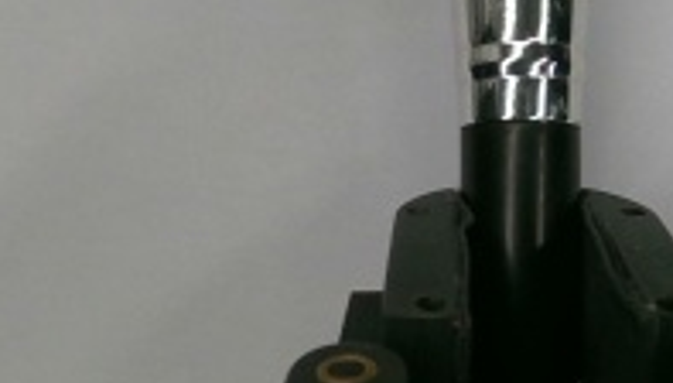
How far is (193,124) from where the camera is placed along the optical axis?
0.15 metres

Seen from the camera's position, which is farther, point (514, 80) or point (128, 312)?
point (128, 312)

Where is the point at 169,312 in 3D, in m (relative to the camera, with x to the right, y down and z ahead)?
(-0.029, 0.022, 0.139)

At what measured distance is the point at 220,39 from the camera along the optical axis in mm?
148

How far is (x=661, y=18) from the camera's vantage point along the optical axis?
0.13 m

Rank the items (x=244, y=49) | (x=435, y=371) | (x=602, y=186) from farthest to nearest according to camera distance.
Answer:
(x=244, y=49), (x=602, y=186), (x=435, y=371)

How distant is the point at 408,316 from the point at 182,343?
0.253 ft

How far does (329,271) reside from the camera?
0.13 m

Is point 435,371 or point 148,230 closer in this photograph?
point 435,371

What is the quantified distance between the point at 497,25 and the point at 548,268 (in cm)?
2.9

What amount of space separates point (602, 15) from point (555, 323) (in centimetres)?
7.1

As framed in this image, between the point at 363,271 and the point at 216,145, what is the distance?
0.122ft

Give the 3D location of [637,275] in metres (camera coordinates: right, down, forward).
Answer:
(0.030, 0.008, 0.071)

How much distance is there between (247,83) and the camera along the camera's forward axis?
0.476 feet

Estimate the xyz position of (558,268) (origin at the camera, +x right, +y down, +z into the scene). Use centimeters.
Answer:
(2.6, 0.9, 8.5)

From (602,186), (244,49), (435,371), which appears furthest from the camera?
(244,49)

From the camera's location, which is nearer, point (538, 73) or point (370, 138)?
point (538, 73)

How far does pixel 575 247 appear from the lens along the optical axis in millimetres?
86

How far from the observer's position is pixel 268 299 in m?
0.14

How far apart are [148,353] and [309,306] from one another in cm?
3.0

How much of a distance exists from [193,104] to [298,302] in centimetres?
4.4

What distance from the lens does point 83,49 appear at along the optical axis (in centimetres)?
15.5

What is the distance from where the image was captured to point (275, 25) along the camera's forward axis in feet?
0.48
